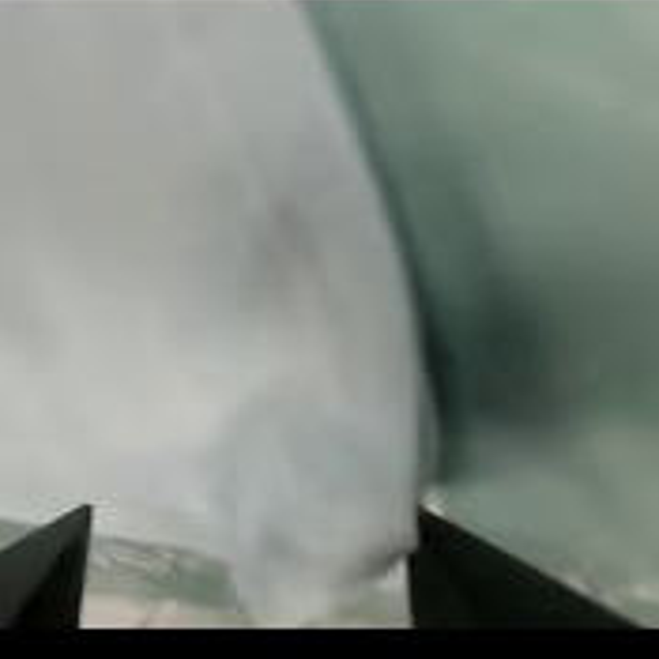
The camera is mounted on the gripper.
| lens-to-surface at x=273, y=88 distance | 0.127 m |
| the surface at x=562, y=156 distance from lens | 0.119 m |
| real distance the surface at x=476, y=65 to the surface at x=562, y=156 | 0.017 m |
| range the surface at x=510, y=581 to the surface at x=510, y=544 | 0.030 m |
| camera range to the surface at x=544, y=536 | 0.176 m |
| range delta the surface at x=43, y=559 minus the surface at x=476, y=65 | 0.040 m |
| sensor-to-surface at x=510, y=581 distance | 0.152 m |
